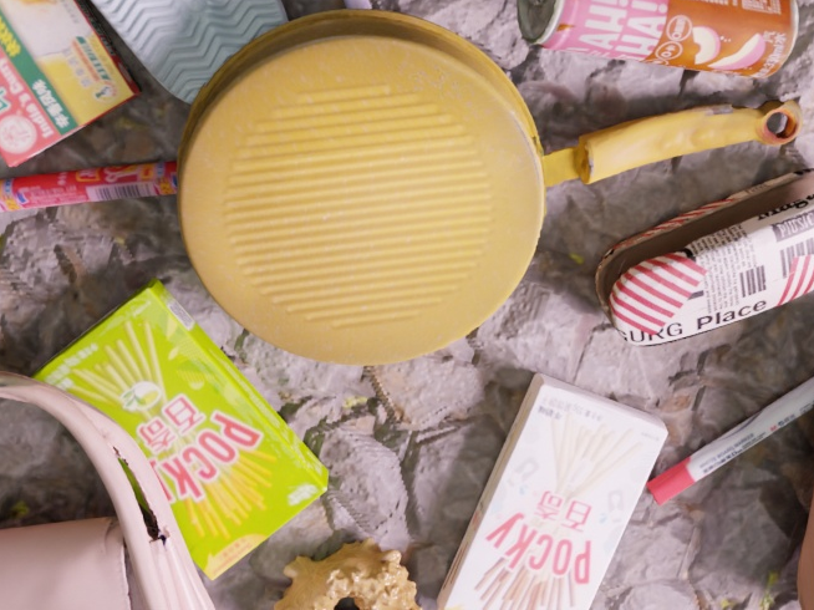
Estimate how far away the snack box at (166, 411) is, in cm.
64.4
